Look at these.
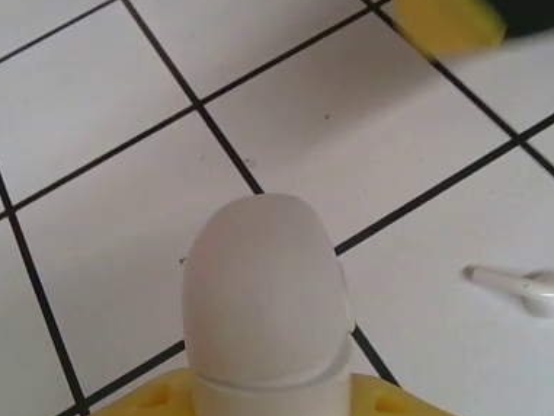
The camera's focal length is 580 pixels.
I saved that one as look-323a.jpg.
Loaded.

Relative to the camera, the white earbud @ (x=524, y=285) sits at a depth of 207 millimeters.
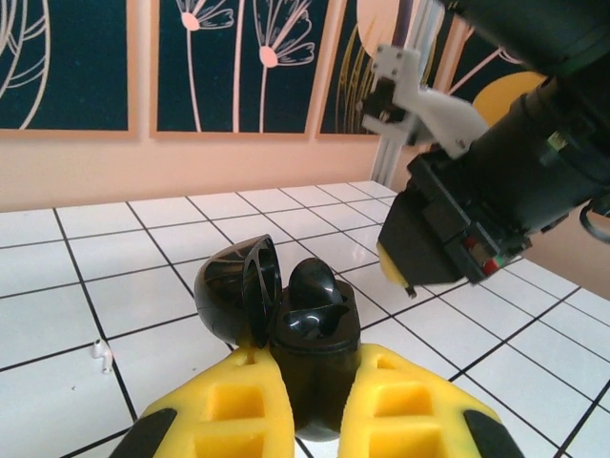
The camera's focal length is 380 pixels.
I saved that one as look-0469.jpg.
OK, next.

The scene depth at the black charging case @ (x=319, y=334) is 88 millimeters.
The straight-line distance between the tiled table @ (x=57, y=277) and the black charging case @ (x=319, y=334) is 427 millimeters.
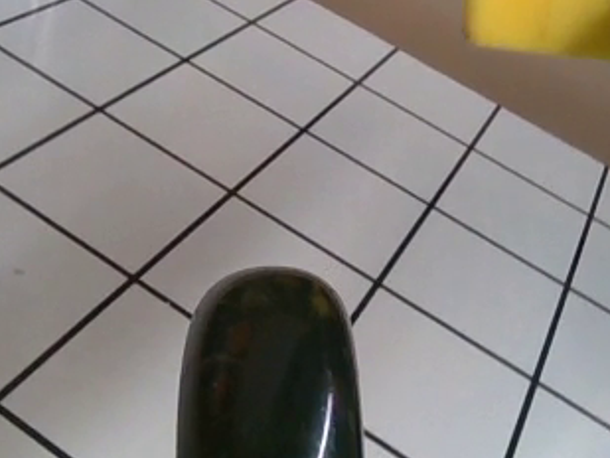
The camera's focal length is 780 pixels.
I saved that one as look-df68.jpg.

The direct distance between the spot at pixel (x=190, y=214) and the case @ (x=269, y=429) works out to 362 millimeters.
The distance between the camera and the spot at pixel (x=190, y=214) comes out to 435 millimeters.
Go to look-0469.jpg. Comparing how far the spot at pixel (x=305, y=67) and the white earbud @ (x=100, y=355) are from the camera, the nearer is the white earbud @ (x=100, y=355).
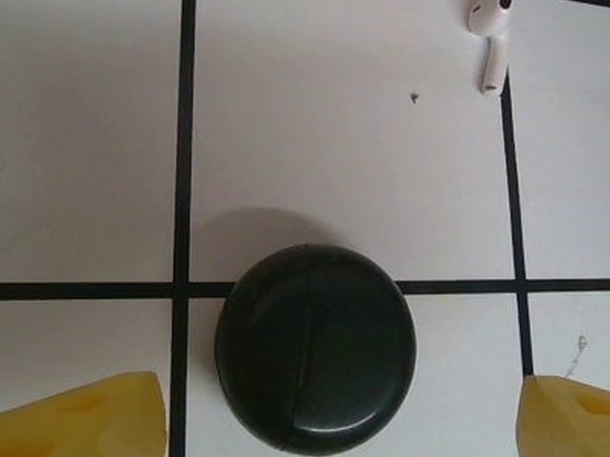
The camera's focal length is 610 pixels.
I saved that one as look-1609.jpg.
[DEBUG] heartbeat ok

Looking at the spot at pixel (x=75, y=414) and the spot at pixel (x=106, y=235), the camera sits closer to the spot at pixel (x=75, y=414).
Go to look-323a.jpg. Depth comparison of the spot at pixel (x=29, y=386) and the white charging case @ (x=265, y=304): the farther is the spot at pixel (x=29, y=386).
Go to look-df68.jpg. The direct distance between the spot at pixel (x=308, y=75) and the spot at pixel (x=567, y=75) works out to 254 millimeters.
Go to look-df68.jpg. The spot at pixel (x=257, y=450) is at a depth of 78 millimeters.
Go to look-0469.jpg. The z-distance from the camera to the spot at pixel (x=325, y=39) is 719 millimeters.
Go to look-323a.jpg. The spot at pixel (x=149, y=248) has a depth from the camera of 237 millimeters.
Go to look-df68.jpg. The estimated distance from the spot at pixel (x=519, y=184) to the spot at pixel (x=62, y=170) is 336 millimeters.
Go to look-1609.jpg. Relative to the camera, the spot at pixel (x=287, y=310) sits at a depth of 143 millimeters.
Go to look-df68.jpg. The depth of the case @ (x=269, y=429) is 79 millimeters.
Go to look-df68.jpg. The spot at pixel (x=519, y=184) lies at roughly 590 millimeters from the camera.
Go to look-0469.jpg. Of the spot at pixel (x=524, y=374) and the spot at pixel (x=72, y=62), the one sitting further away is the spot at pixel (x=72, y=62).
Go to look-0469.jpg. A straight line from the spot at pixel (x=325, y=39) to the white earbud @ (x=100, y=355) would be 655 millimeters long.
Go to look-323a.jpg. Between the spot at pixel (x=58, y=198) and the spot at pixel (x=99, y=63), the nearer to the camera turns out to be the spot at pixel (x=58, y=198).
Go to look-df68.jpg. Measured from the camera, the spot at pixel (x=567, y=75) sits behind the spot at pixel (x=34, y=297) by 356 millimeters.
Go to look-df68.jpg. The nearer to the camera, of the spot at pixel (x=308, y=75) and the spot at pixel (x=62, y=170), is the spot at pixel (x=62, y=170).
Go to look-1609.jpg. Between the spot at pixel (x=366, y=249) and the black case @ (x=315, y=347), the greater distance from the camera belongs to the spot at pixel (x=366, y=249).
